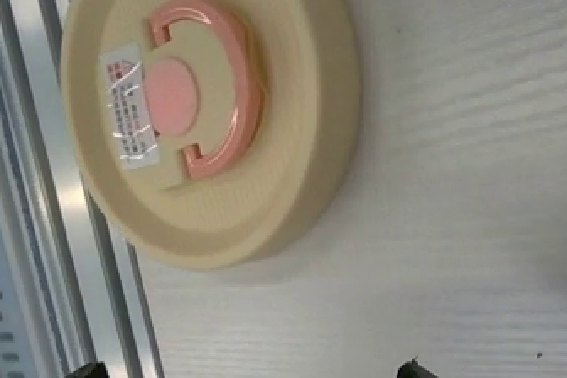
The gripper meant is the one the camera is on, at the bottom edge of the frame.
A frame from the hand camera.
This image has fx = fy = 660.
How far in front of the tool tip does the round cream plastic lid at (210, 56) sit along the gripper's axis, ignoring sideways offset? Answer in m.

0.099 meters.

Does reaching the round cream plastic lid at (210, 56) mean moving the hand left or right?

Left.

